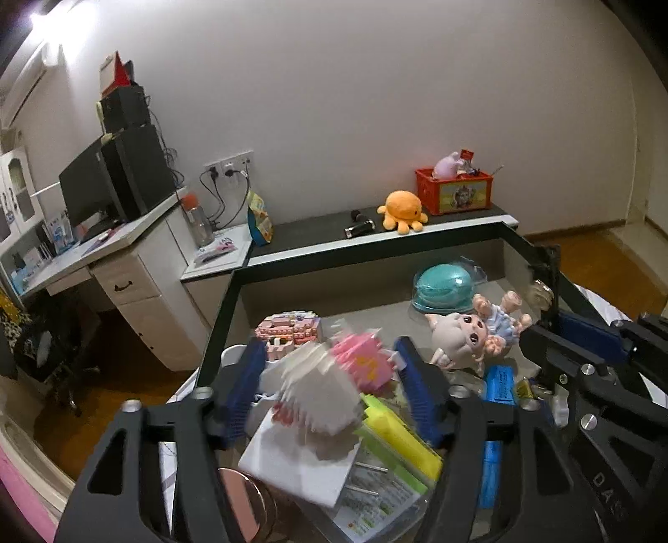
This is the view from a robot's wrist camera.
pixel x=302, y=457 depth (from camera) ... 9.1 centimeters
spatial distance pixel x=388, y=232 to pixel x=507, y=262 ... 75.9 centimeters
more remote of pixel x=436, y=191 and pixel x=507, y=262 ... pixel x=436, y=191
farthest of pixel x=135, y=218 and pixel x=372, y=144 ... pixel x=372, y=144
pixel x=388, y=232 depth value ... 95.9 centimeters
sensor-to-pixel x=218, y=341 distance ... 17.3 centimeters
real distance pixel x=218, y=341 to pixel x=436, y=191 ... 104.0 centimeters
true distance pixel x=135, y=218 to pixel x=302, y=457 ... 109.2 centimeters
